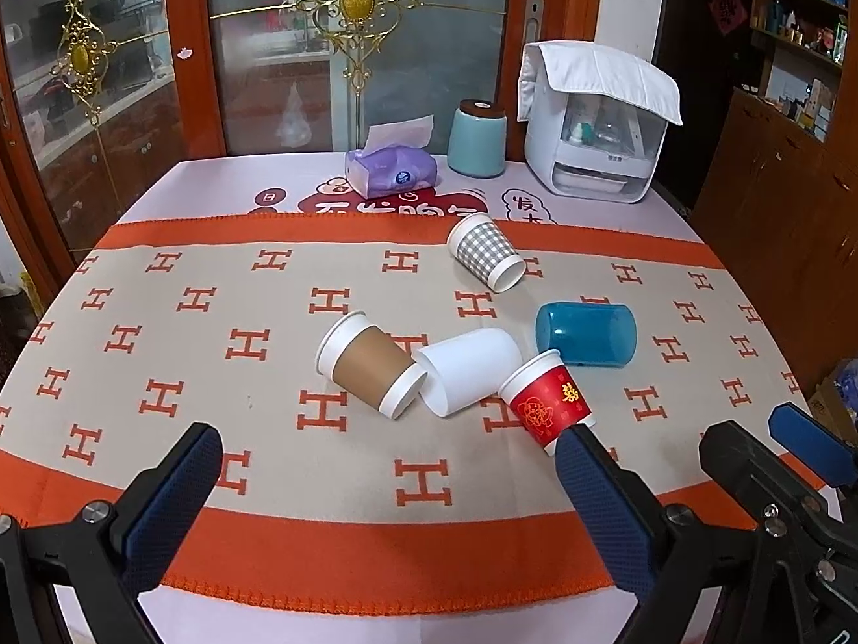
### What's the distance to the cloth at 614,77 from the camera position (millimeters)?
506 millimeters

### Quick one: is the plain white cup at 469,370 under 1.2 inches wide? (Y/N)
N

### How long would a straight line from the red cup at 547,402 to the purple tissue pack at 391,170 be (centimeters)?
46.0 centimeters

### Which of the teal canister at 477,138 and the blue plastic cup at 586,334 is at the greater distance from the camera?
the teal canister

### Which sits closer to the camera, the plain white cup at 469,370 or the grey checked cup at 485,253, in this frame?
the plain white cup

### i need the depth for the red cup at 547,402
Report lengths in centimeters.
31.0 centimeters

